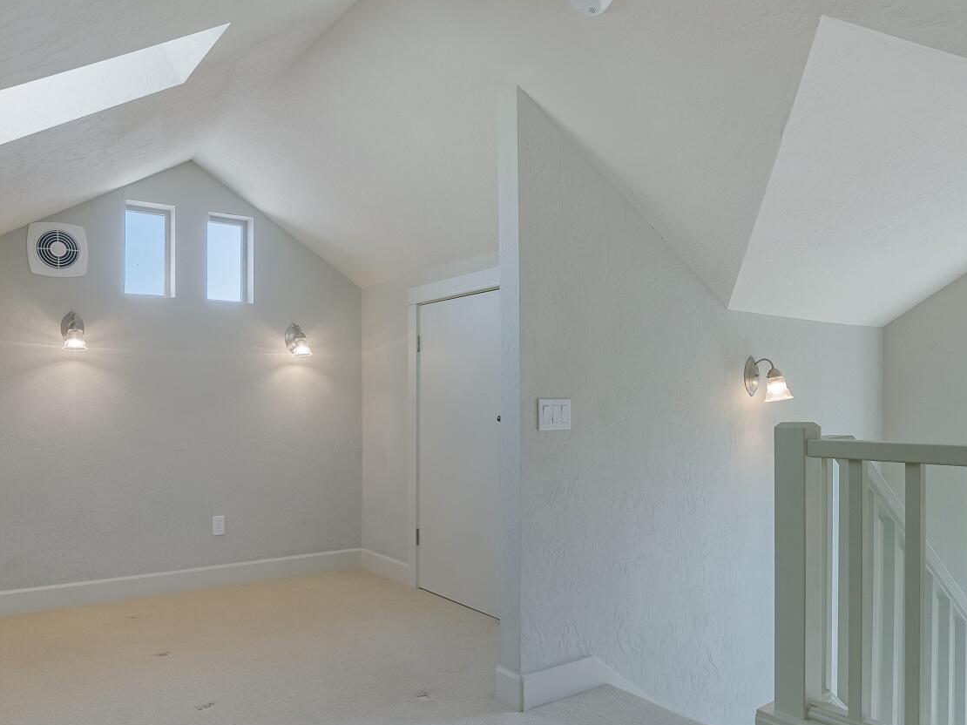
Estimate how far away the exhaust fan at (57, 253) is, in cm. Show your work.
Edges: (27, 249), (87, 249)
Physical span: about 31.9 cm
Apparent span = 87 - 27 = 60 px
Focal length: about 700 px
Distance = focal length * physical span / apparent span = 700 * 31.9 / 60 = 372.2 cm
